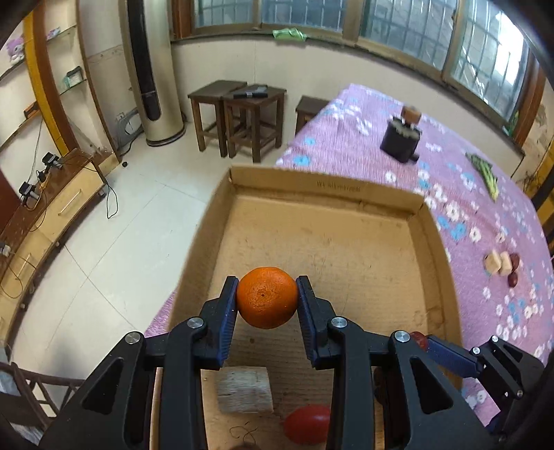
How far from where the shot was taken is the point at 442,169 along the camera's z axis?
29.6 centimetres

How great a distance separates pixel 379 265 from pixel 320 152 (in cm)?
16.7

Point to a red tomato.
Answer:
[307,423]

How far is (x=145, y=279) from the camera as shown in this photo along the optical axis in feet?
3.016

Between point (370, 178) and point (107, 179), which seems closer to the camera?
point (370, 178)

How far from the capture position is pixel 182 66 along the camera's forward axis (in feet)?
4.264

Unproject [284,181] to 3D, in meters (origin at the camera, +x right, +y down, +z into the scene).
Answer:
(0.017, -0.041, 0.190)

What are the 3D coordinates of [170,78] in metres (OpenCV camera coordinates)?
(-0.746, -1.154, 1.238)

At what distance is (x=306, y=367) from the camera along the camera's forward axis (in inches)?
4.77

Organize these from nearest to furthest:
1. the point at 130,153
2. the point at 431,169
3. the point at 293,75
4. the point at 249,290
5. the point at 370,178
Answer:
the point at 249,290 < the point at 370,178 < the point at 431,169 < the point at 293,75 < the point at 130,153

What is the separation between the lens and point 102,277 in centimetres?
89.4

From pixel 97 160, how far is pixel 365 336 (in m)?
1.941

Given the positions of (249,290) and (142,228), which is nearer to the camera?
(249,290)

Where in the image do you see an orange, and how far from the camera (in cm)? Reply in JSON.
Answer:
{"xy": [266, 297], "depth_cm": 9.9}

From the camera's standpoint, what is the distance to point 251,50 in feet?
3.458

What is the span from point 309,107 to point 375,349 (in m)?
1.229

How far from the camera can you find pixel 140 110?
1.305m

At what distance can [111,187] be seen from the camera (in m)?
1.284

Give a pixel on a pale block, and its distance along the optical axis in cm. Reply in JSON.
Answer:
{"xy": [245, 389], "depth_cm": 8.8}

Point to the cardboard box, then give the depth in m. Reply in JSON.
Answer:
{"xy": [429, 222], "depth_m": 0.167}

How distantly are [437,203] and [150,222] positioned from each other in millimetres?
1277
